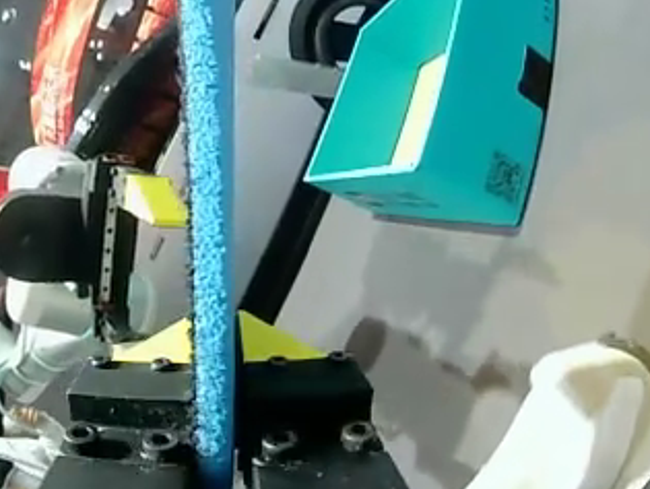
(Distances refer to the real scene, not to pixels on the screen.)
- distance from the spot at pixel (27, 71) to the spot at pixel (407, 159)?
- ~7.29 m
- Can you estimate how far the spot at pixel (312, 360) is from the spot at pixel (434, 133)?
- ~0.32 m
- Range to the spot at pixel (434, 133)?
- ~0.37 m
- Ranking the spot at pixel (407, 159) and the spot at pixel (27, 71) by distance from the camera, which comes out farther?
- the spot at pixel (27, 71)
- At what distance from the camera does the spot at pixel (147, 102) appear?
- ~2.42 m
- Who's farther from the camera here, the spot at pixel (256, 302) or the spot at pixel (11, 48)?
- the spot at pixel (11, 48)
